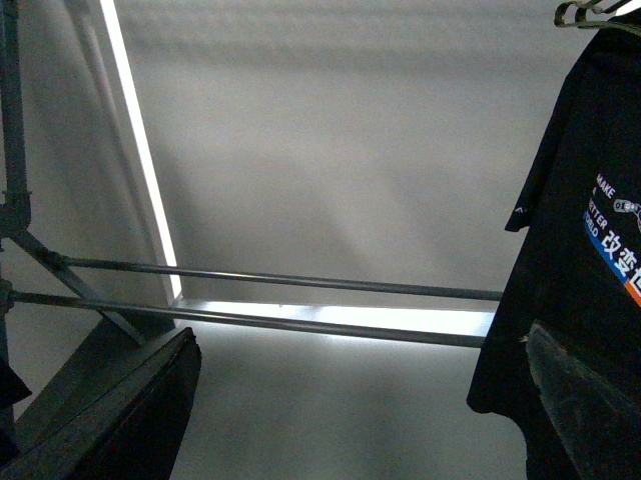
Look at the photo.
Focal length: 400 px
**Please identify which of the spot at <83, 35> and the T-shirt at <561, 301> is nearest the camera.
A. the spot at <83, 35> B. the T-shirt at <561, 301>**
B. the T-shirt at <561, 301>

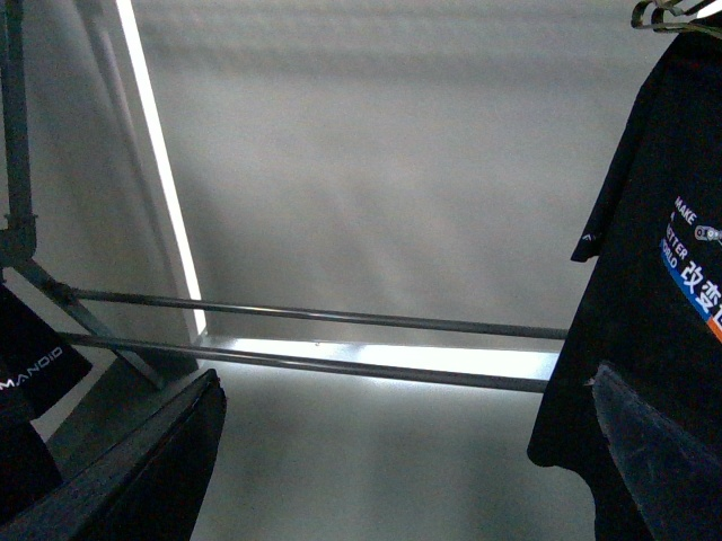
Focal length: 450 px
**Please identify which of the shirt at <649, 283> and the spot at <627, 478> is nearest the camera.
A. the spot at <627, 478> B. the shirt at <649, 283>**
A. the spot at <627, 478>

